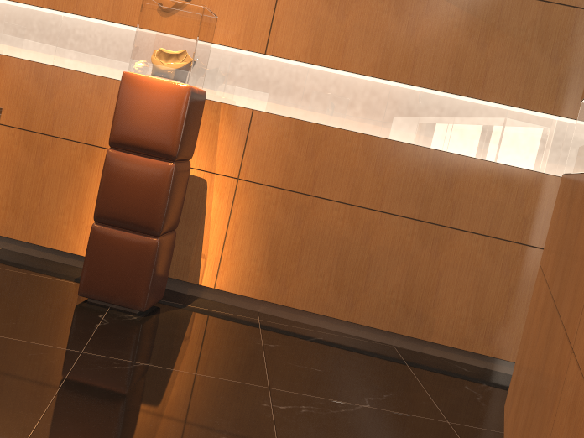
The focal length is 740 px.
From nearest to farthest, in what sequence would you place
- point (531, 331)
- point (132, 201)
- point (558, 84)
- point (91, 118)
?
point (531, 331)
point (132, 201)
point (558, 84)
point (91, 118)

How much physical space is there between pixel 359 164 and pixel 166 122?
147 centimetres

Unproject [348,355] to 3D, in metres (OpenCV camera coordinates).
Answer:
(0.37, 0.90, 4.96)

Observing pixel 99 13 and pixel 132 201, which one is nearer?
pixel 132 201

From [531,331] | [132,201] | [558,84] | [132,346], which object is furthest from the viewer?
[558,84]

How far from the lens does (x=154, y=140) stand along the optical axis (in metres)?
4.60

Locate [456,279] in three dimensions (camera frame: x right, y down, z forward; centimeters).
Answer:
(117, 43, 532)

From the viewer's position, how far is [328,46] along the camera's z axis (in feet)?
17.2

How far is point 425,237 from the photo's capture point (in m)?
5.31

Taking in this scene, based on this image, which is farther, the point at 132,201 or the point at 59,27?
the point at 59,27

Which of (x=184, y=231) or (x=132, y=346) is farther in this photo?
(x=184, y=231)

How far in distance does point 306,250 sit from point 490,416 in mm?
1720

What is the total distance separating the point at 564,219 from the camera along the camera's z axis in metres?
3.34

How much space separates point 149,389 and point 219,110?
2386mm

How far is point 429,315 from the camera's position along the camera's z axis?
17.6 ft

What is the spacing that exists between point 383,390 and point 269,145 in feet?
6.34

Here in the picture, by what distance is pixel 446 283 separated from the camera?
17.5 ft

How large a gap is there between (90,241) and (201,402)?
1582mm

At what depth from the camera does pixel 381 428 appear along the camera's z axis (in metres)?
3.81

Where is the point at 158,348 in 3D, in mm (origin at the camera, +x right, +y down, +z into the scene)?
(-756, 730, 4226)

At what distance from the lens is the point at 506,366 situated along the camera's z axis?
5.40 meters

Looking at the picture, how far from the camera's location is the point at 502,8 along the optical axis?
511 cm

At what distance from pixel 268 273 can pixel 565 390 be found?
351 centimetres
